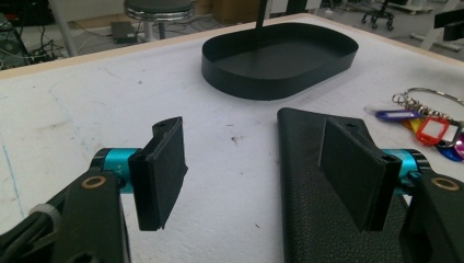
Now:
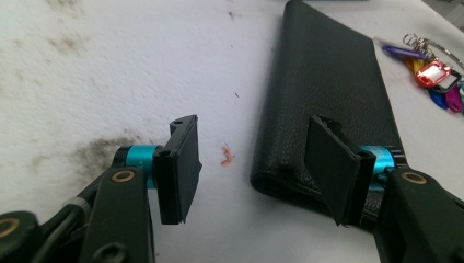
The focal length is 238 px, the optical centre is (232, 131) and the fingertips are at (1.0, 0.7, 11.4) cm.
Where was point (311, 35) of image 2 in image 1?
[306, 135]
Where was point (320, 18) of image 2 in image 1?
[311, 117]
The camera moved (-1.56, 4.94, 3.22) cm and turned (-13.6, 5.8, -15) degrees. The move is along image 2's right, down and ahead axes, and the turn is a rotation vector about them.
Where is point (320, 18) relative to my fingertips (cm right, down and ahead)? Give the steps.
In image 1: (311, 117)
Lens distortion: small
With the camera's turn undone = (311, 117) rotated by (13.6, -5.8, 15) degrees = (296, 79)
Parallax in y = 79 − 18 = 61 px
Pixels from centre = 79 − 131 = -52 px
Depth = (focal length × move down − pixels from centre × move ahead) ÷ parallax = (238 × 4.94 − (-52) × 3.22) ÷ 61 = (1175.72 − (-167.44)) ÷ 61 = 1343.16 ÷ 61 = 22.0 cm
Right of the camera = (x − centre x) × depth ÷ focal length = (320 − 232) × 22.0 ÷ 238 = 8.1 cm
Down from the camera = (y − centre y) × depth ÷ focal length = (18 − 131) × 22.0 ÷ 238 = -10.4 cm
From the fingertips = (right, down, depth) − fingertips = (8.1, -10.4, 22.0) − (1.0, 0.7, 11.4) = (7.1, -11.1, 10.6) cm
Between the fingers? no
